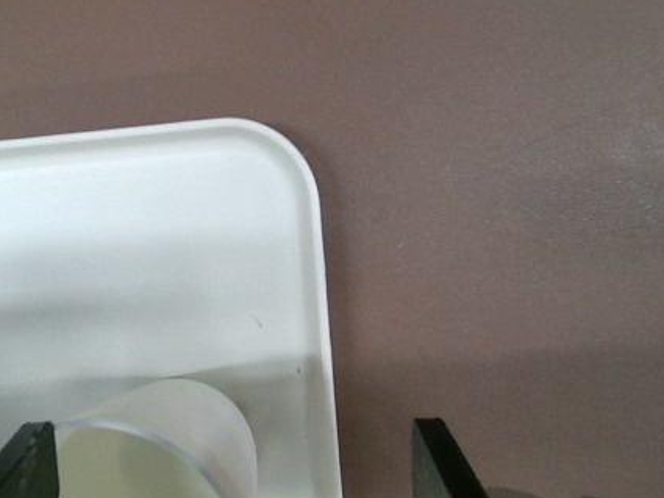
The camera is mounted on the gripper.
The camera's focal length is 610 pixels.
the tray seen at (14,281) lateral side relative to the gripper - left
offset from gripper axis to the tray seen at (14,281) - 8.9 centimeters to the left / 2.3 centimeters up
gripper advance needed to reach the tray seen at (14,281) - 7.5 centimeters
